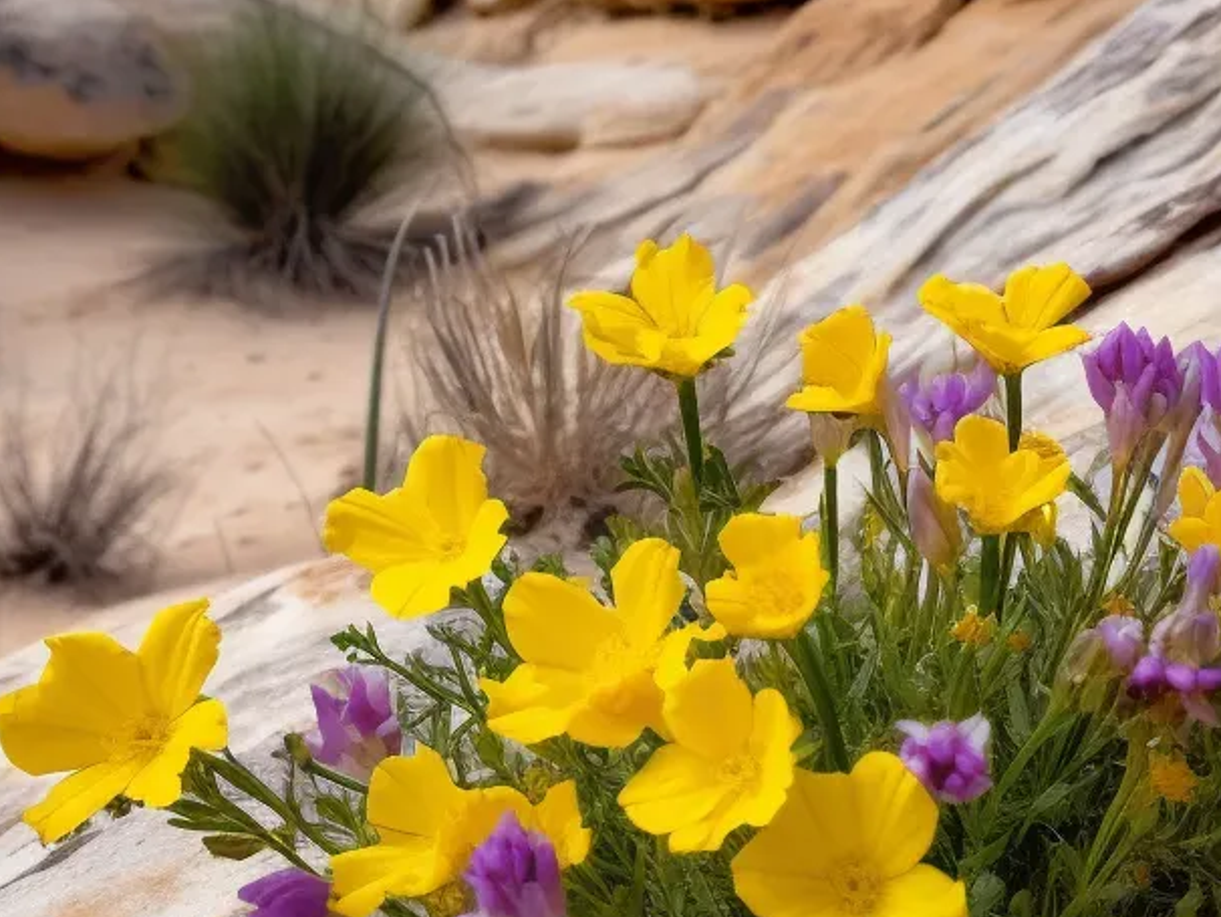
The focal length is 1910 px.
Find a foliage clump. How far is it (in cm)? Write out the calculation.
Pixel: (297, 154)
Endpoints: (248, 295), (335, 21)
Apparent size = sqrt((335 - 248)^2 + (295 - 21)^2) = 287 px
Actual size ≈ 58.3 cm
Depth = focal length * actual size / apparent size = 1910 * 58.3 / 287 = 388.0 cm
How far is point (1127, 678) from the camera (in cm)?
83.2
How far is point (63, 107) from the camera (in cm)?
419.9
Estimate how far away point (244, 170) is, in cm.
383.7
